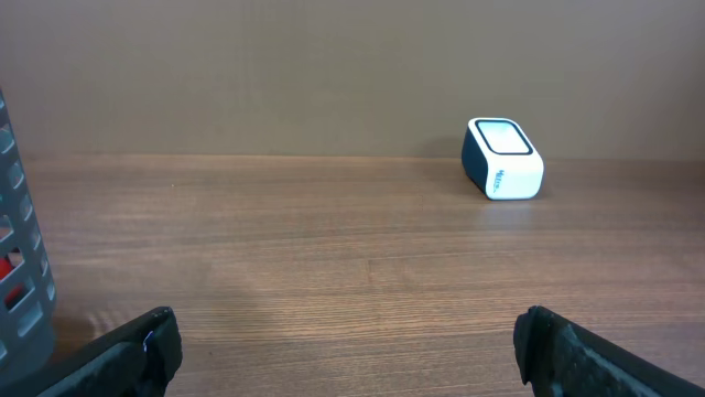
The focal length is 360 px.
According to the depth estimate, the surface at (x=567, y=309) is 13.5 in from the camera.
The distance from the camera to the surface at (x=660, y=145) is 27.4 in.
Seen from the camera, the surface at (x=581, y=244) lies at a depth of 17.3 in.
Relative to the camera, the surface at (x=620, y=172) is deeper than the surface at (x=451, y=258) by 9.4 in.
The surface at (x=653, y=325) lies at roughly 13.1 in from the camera.
